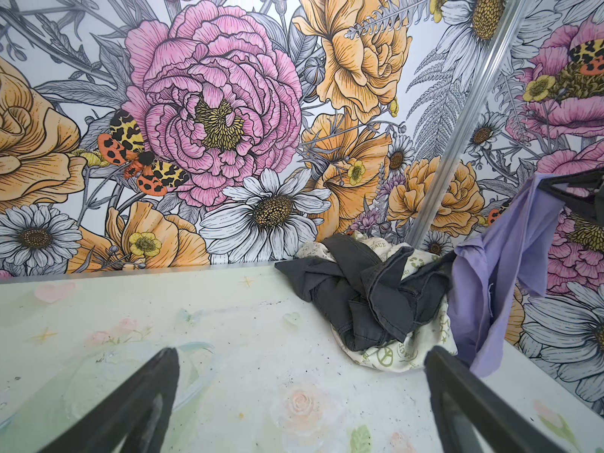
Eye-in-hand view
Is the cloth seen at column 498, row 282 at less than 21 centimetres from the camera?
[A] Yes [B] No
Answer: [B] No
I'm wondering how far the metal corner post seen at column 456, row 133 is from the cloth seen at column 498, row 282.
[A] 53.9 centimetres [B] 203.4 centimetres [C] 395.0 centimetres [D] 104.7 centimetres
Answer: [A] 53.9 centimetres
Distance of the metal corner post seen at column 456, row 133 from camera < 130 centimetres?
[A] No [B] Yes
Answer: [B] Yes
If you stretched a string from the spot at column 584, row 258 straight to the spot at column 574, row 111, how long would it be?
[A] 31.6 centimetres [B] 20.2 centimetres [C] 49.4 centimetres
Answer: [A] 31.6 centimetres
Guess how far the spot at column 202, row 430 is from the lens.
[A] 32.3 centimetres [B] 15.2 centimetres
Answer: [A] 32.3 centimetres
At what distance from the camera does the spot at column 383, row 320 appear?
[A] 43.9 centimetres [B] 22.8 centimetres [C] 11.9 centimetres
Answer: [A] 43.9 centimetres
